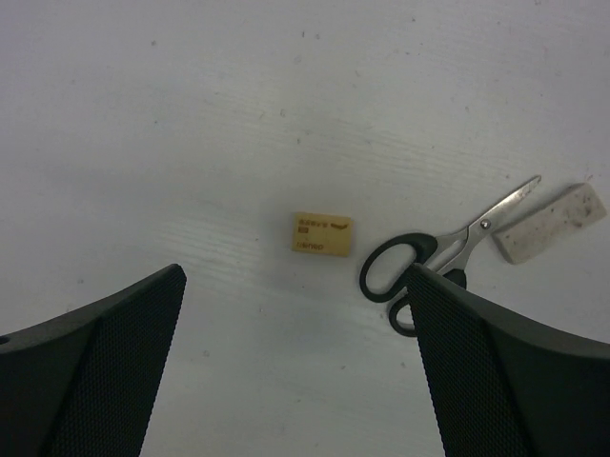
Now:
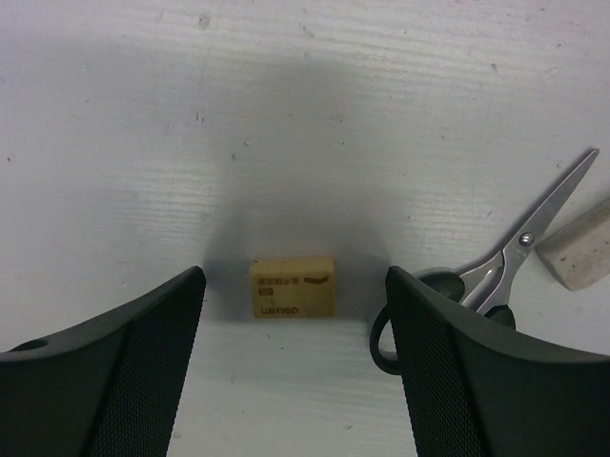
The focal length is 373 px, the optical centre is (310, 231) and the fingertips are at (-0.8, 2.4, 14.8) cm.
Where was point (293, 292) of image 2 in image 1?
[321, 232]
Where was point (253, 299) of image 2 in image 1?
[293, 234]
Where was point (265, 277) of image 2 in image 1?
[304, 219]
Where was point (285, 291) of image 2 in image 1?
[316, 231]
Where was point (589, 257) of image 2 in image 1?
[525, 238]
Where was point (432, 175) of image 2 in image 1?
[424, 169]
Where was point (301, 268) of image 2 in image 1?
[329, 218]
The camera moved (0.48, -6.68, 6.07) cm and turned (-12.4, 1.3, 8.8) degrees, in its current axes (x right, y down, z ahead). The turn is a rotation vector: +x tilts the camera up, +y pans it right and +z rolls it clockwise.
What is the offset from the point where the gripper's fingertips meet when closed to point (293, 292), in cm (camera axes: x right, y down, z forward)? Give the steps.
In image 1: (321, 232)
Lens distortion: small
With the camera's turn undone = (321, 232) rotated by (12.4, -1.3, -8.8) degrees = (306, 149)
Disparity in y = 149 - 292 = -143 px
Pixels from centre = 149 - 231 = -82 px
Depth = (focal length · move down - pixels from centre · move ahead) / disparity = (373 · (-6.68) - (-82) · 6.07) / (-143) = (-2491.64 - (-497.74)) / (-143) = -1993.9 / (-143) = 13.9 cm
Right of the camera = (x - centre x) · depth / focal length = (293 - 310) · 13.9 / 373 = -0.6 cm
Down from the camera = (y - centre y) · depth / focal length = (292 - 231) · 13.9 / 373 = 2.3 cm
From the fingertips = (right, down, depth) - fingertips = (-0.6, 2.3, 13.9) - (-0.8, 2.4, 14.8) = (0.2, -0.1, -0.9) cm
Would the fingertips close on that exact spot? yes
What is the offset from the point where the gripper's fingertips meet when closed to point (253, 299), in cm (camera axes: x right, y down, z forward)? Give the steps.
In image 1: (293, 234)
Lens distortion: small
With the camera's turn undone = (293, 234) rotated by (12.4, -1.3, -8.8) degrees = (278, 156)
Disparity in y = 156 - 299 = -143 px
Pixels from centre = 156 - 231 = -75 px
Depth = (focal length · move down - pixels from centre · move ahead) / disparity = (373 · (-6.68) - (-75) · 6.07) / (-143) = (-2491.64 - (-455.25)) / (-143) = -2036.39 / (-143) = 14.2 cm
Right of the camera = (x - centre x) · depth / focal length = (253 - 310) · 14.2 / 373 = -2.2 cm
Down from the camera = (y - centre y) · depth / focal length = (299 - 231) · 14.2 / 373 = 2.6 cm
From the fingertips = (right, down, depth) - fingertips = (-2.2, 2.6, 14.2) - (-0.8, 2.4, 14.8) = (-1.4, 0.2, -0.6) cm
Would the fingertips close on that exact spot? yes
